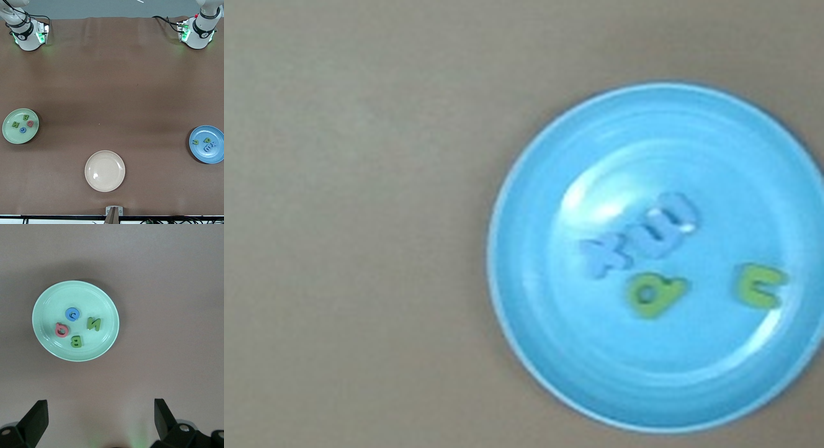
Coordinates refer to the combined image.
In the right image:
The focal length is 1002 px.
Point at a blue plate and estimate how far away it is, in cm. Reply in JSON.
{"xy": [657, 374], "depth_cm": 59.1}
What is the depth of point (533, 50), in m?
0.592
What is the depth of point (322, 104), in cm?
60.3
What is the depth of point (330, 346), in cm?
61.2
